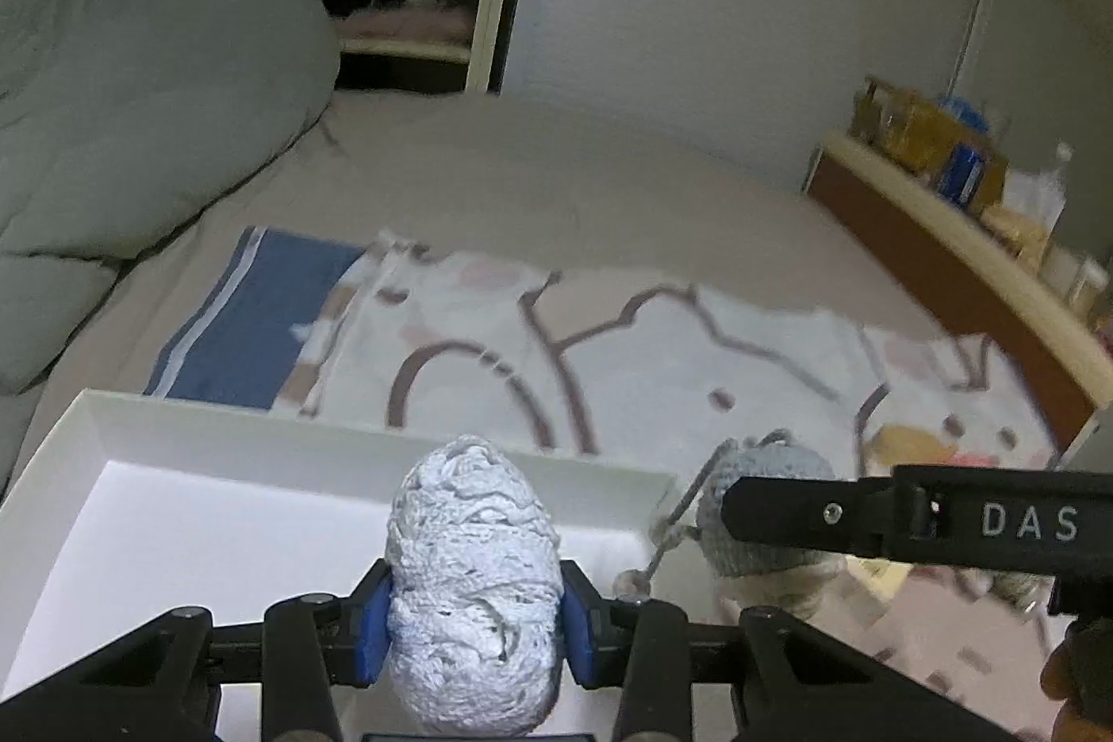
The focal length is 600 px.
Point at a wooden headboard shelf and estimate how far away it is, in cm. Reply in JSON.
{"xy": [955, 230], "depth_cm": 55.8}
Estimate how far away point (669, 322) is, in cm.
46.5
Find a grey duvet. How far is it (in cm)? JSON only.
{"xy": [3, 174], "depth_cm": 29.6}
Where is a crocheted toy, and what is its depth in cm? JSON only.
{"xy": [776, 461], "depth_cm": 16.4}
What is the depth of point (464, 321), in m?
0.426
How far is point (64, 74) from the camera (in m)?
0.452
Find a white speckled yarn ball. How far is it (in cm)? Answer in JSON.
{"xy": [471, 587], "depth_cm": 12.2}
